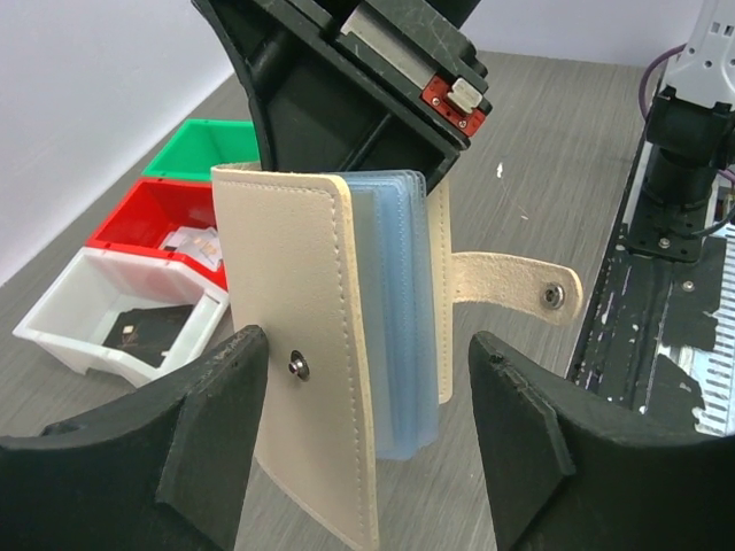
Does the extended centerline of the gripper come within 0.026 m of the card holder at <284, 212>? Format: JSON
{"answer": false}

How far in front of the end effector tip, along its axis, is the card holder at <284, 212> (meters)? Format: JSON
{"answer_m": 0.018}

